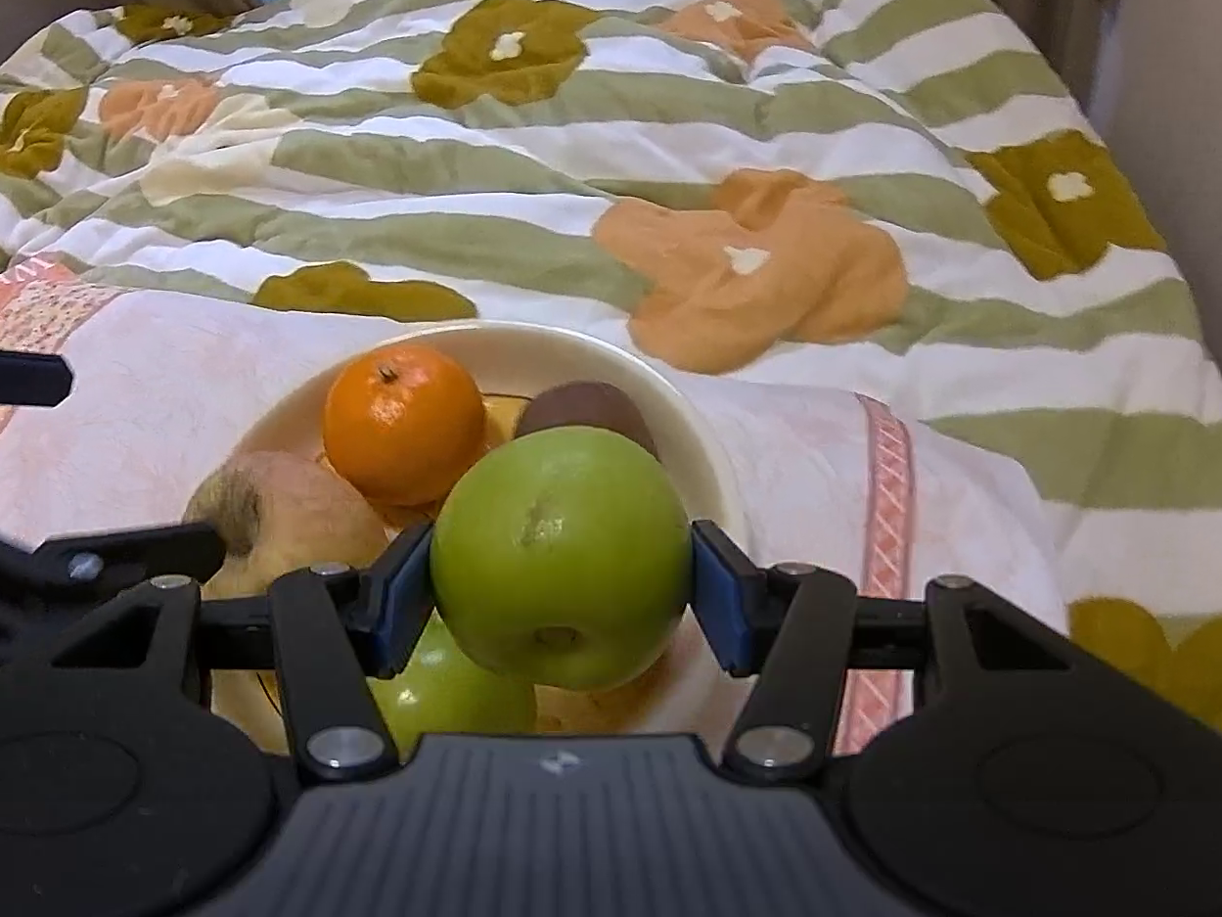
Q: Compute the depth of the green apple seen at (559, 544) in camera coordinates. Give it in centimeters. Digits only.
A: 11.4
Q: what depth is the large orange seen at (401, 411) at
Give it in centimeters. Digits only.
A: 24.9
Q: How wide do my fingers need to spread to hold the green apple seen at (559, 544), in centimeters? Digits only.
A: 4.4
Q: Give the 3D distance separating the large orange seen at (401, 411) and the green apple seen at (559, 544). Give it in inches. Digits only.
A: 5.8
